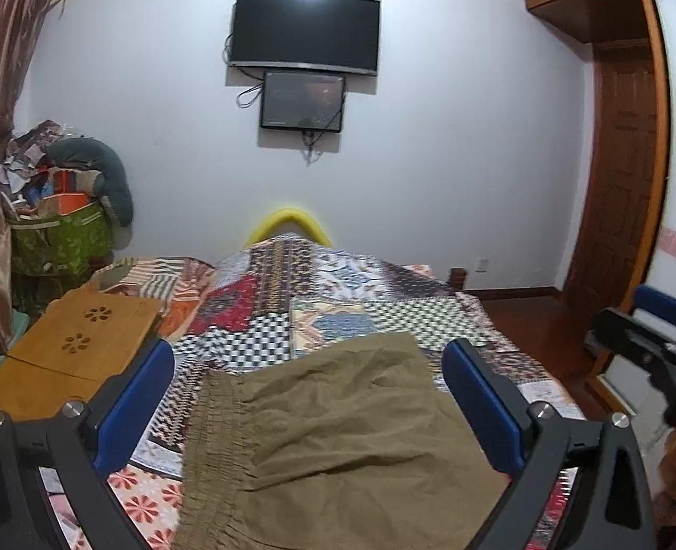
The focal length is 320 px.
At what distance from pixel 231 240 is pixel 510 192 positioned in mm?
1744

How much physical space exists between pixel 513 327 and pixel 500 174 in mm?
957

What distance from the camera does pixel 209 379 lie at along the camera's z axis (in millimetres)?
498

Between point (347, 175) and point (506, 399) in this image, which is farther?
point (347, 175)

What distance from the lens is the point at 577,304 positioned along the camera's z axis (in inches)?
74.91

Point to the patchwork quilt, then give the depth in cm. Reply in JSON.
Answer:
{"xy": [333, 289], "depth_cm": 82.3}

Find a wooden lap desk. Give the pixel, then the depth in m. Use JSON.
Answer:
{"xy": [80, 346], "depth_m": 0.550}

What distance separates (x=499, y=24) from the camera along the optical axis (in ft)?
4.450

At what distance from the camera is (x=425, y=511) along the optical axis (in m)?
0.253

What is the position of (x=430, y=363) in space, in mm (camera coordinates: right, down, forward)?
(174, 165, 570)

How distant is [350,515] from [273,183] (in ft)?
5.051

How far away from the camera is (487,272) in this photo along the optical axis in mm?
2050

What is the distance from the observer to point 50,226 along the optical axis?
100.2cm

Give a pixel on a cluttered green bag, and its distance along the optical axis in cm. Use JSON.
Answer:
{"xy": [61, 237], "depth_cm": 103.9}

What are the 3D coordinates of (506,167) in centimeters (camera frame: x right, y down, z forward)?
(107.9, -64.7, 175.1)

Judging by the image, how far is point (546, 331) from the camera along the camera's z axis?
5.817 ft

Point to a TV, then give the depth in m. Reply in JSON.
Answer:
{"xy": [306, 32], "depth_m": 1.219}

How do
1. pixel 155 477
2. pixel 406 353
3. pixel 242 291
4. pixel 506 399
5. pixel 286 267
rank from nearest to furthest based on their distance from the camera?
pixel 506 399, pixel 155 477, pixel 406 353, pixel 242 291, pixel 286 267

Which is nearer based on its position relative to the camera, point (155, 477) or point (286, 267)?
point (155, 477)

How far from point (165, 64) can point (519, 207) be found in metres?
2.292

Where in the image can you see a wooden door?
(626, 173)

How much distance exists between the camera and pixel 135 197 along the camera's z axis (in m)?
1.459
